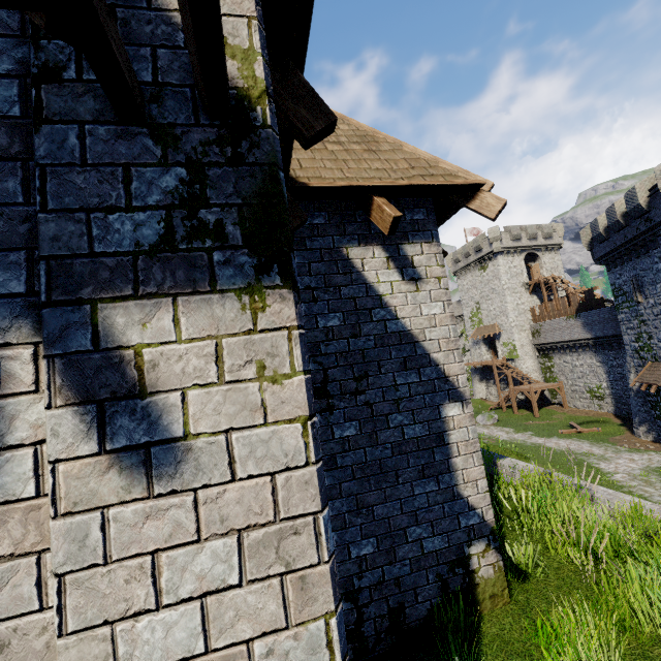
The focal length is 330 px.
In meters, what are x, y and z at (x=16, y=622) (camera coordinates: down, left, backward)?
(0.98, 1.06, -1.11)

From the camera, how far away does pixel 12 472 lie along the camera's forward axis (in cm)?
117

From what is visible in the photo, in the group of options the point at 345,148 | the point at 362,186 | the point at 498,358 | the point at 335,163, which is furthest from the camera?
the point at 498,358

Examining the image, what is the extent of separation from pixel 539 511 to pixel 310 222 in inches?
293

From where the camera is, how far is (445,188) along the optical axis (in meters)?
4.65

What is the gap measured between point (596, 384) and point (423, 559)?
38.5 metres

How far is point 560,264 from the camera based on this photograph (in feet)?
148

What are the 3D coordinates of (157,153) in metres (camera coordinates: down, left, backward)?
(-0.74, 0.72, -1.38)

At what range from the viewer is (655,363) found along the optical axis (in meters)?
22.8

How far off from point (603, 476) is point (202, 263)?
2628 cm

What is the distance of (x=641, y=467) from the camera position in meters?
20.1

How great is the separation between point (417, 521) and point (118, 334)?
4548mm

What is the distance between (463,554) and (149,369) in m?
5.04

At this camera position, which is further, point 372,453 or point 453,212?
point 453,212

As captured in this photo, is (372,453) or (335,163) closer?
(372,453)

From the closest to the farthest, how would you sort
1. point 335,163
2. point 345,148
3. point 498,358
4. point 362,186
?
point 362,186 → point 335,163 → point 345,148 → point 498,358

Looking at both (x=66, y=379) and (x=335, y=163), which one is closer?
(x=66, y=379)

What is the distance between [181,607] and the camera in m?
1.17

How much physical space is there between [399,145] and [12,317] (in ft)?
18.6

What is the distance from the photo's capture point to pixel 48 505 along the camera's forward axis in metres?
1.17

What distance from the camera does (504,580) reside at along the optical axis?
15.1 ft

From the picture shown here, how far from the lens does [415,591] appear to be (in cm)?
432

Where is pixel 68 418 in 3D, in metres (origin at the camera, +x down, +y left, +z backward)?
(0.32, 0.94, -1.18)
